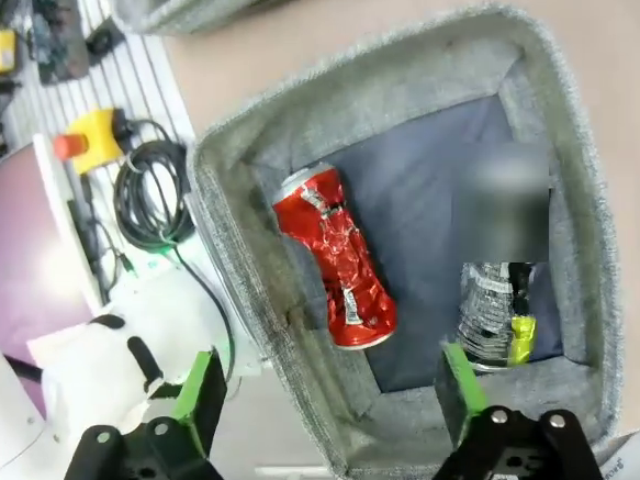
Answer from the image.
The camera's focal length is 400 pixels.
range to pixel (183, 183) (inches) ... 18.6
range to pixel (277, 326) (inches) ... 10.4
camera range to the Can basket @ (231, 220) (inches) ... 9.9
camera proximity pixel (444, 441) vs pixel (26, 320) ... pixel (444, 441)
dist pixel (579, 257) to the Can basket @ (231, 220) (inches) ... 9.3
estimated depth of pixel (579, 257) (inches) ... 9.2
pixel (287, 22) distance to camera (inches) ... 10.6
